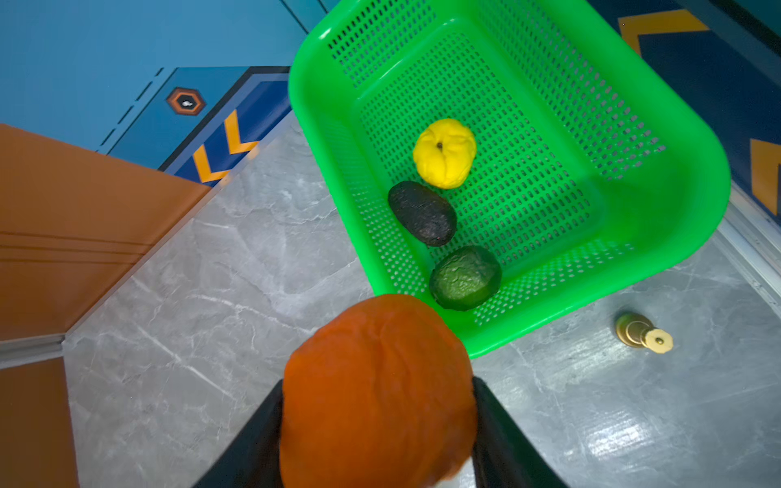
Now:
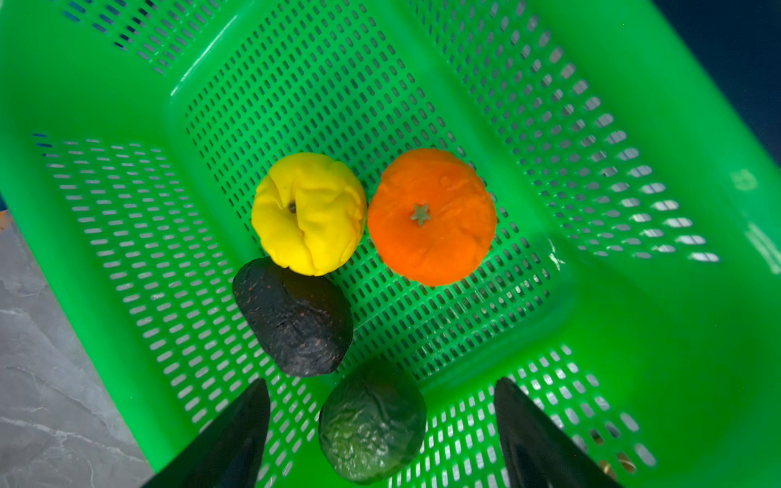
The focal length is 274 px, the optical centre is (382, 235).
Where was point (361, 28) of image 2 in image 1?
[475, 64]
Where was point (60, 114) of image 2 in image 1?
[319, 100]
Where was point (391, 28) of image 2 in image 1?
[494, 63]
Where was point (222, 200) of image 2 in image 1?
[376, 158]
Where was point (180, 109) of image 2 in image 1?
[359, 108]
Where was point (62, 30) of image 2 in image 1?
[329, 62]
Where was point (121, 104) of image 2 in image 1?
[337, 100]
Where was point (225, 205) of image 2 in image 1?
[377, 161]
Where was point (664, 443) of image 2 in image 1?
[641, 243]
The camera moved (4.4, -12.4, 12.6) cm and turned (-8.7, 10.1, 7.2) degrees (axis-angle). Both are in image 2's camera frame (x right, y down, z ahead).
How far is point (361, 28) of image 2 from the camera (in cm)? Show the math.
Same point in image 1: (475, 64)
Lens distortion: small, but non-square pixels can throw off triangulation
Depth ≈ 19.2 cm
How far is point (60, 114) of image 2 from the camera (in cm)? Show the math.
Same point in image 1: (319, 100)
Lens distortion: small, but non-square pixels can throw off triangulation
Depth ≈ 17.3 cm
